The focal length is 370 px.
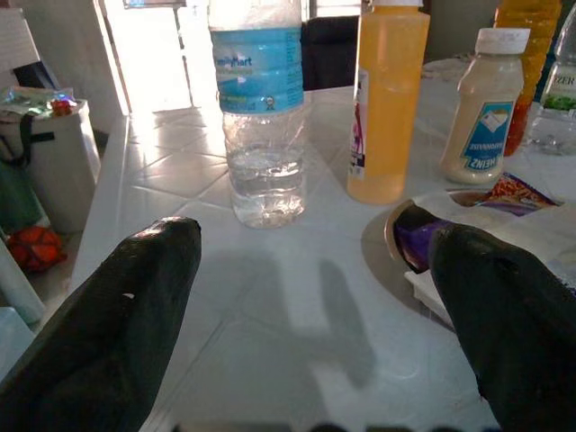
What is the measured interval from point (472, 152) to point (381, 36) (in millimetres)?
147

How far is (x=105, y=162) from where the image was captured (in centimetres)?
44.1

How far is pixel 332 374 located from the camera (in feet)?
0.579

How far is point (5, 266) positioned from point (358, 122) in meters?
1.091

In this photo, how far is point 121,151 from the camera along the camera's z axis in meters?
0.473

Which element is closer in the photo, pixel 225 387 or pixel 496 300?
pixel 496 300

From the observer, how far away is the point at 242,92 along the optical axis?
23.5 cm

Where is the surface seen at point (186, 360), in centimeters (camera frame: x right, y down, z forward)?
(-5.4, 7.5, 18.5)

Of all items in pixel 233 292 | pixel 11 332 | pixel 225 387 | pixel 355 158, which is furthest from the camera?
pixel 11 332

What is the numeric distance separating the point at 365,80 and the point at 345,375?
211 mm

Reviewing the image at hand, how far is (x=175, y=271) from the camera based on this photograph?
3.16 inches

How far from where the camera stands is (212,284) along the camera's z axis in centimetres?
23.5

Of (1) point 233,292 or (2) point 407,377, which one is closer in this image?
(2) point 407,377

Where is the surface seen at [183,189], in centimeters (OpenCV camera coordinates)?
(-10.9, -2.5, 36.6)

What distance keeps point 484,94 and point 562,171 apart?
0.479 ft

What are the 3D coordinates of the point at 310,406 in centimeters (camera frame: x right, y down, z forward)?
(0.8, 8.6, 16.2)

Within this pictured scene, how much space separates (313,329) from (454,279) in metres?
0.127

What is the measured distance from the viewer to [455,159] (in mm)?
347

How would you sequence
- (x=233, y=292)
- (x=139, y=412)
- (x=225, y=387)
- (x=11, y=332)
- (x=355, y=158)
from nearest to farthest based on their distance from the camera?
(x=139, y=412) < (x=225, y=387) < (x=233, y=292) < (x=355, y=158) < (x=11, y=332)

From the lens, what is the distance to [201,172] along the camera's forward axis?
0.402m

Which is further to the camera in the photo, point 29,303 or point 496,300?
point 29,303

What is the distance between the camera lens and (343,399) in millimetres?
165

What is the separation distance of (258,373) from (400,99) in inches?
8.54
